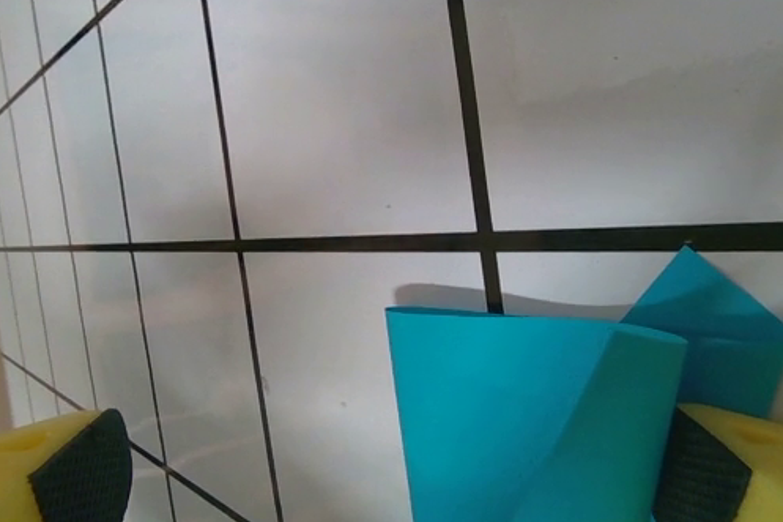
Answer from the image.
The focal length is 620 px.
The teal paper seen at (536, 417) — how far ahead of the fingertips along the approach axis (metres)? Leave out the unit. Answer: 0.015
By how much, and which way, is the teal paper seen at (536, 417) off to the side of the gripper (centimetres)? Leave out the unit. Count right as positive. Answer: 2.7
